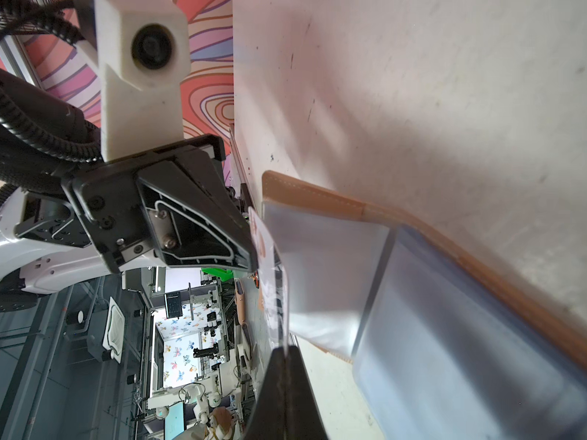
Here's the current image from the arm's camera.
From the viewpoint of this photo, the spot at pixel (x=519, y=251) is 7.2 centimeters away.
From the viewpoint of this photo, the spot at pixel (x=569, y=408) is 6.4 centimeters away.
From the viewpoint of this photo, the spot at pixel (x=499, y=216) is 7.4 centimeters away.
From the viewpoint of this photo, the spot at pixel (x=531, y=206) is 6.7 centimeters away.
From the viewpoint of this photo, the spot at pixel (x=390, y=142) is 10.9 centimeters away.
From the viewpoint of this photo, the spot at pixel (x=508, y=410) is 7.5 centimeters away.
